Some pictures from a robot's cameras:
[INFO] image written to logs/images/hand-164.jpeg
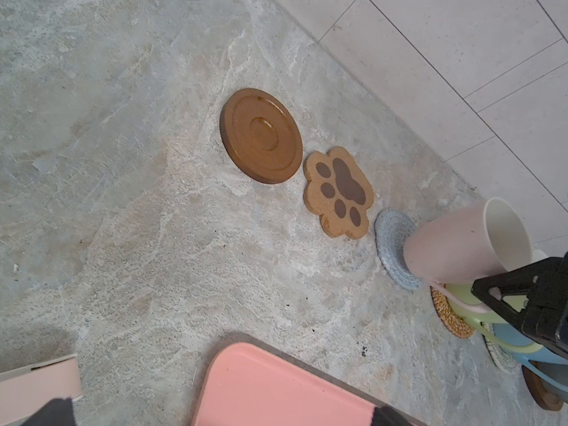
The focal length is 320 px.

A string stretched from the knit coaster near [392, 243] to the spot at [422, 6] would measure 31.3 cm.
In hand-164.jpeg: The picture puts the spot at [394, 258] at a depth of 46.1 cm.
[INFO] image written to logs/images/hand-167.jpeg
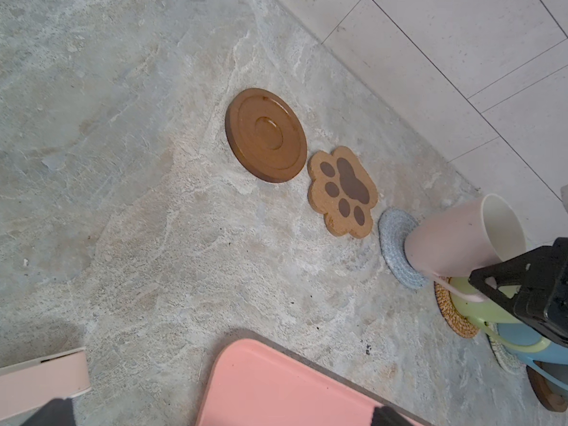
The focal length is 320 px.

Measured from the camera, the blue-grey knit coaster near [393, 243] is 46.9 cm away.
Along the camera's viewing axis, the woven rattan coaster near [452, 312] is 50.5 cm out.
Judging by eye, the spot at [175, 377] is 24.1 cm from the camera.
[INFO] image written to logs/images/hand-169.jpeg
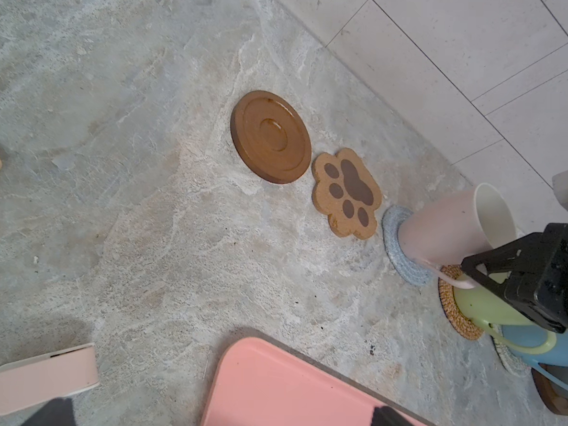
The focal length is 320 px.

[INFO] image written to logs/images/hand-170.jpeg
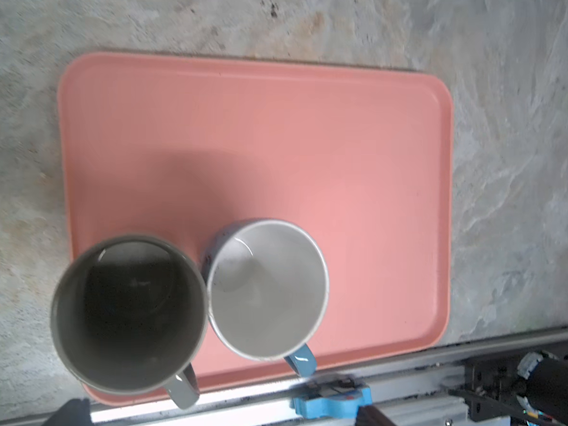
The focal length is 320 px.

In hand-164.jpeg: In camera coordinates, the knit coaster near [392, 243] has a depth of 47.2 cm.
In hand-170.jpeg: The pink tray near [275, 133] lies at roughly 30.5 cm from the camera.
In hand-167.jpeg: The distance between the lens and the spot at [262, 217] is 34.7 cm.
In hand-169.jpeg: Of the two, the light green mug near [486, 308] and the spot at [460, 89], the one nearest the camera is the light green mug near [486, 308].
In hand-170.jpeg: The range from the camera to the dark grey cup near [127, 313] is 25.0 cm.
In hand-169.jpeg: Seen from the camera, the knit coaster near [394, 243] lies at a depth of 47.0 cm.
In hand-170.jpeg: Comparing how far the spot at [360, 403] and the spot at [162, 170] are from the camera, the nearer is the spot at [162, 170].
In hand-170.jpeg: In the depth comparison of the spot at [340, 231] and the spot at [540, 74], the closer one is the spot at [340, 231].
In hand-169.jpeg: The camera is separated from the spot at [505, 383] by 53.6 cm.
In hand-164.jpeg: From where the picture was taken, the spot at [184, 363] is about 24.9 cm away.
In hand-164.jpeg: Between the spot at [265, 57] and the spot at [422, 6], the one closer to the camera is the spot at [265, 57].
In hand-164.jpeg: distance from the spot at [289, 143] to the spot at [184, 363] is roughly 25.7 cm
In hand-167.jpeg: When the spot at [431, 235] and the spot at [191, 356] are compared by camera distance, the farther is the spot at [431, 235].
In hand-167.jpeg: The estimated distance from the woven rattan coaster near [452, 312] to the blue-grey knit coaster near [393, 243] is 13.6 cm.
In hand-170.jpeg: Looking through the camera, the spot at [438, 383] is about 40.2 cm away.
